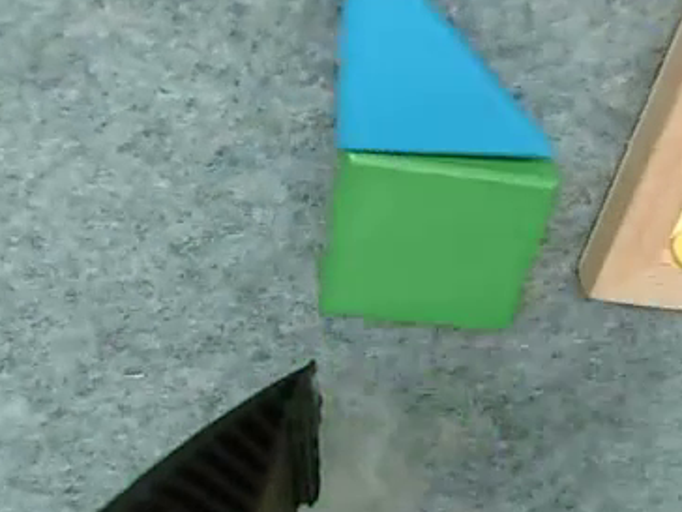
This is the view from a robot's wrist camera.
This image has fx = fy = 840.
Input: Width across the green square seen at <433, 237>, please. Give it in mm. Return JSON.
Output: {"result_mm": 35}
